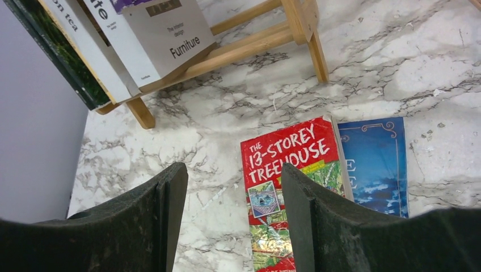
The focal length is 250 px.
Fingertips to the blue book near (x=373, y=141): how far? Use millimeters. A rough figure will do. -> 187
